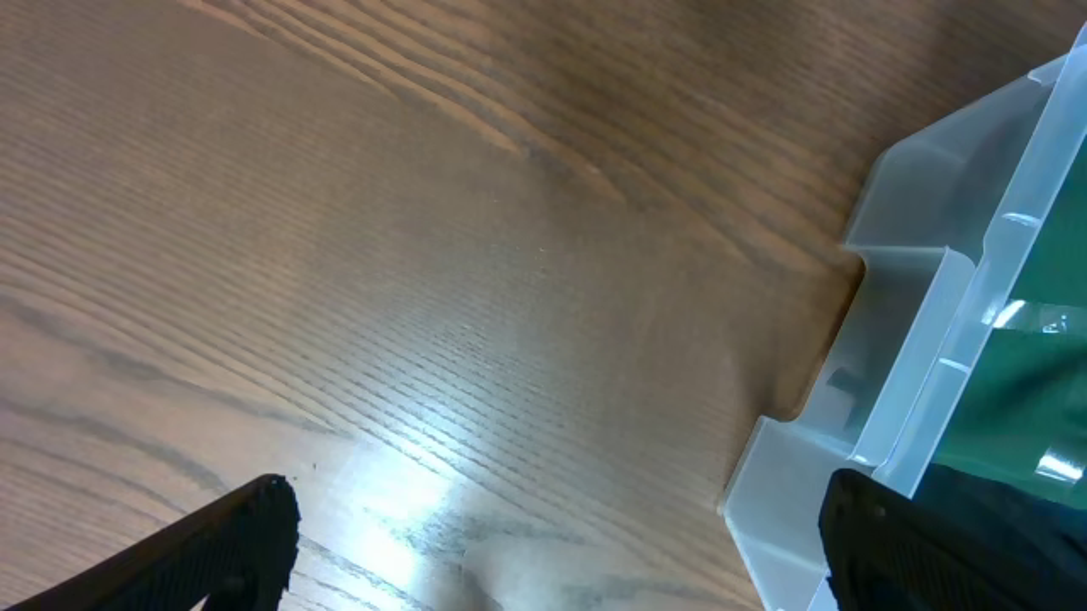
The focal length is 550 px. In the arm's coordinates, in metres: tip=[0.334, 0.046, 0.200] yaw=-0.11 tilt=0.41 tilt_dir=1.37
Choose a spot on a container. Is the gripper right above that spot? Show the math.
Container: at (963, 184)
Spot straight below the gripper: (530, 348)
Gap right in the picture ≈ 0.184 m
Gap up in the picture ≈ 0.081 m
Picture right, in the arm's axes = (cos(yaw), sin(yaw)) = (cos(-0.11), sin(-0.11)) = (0.994, -0.110)
Picture up, in the arm's axes = (-sin(yaw), cos(yaw)) = (0.110, 0.994)
Move = gap right · picture right + gap up · picture up = 0.184 · (0.994, -0.110) + 0.081 · (0.110, 0.994) = (0.192, 0.060) m
Target = tip + move = (0.334, 0.046) + (0.192, 0.060) = (0.526, 0.106) m
Distance to move = √(0.192² + 0.060²) = 0.201 m
Lined up (within 0.02 m)? 0.201 ≥ 0.02, so no
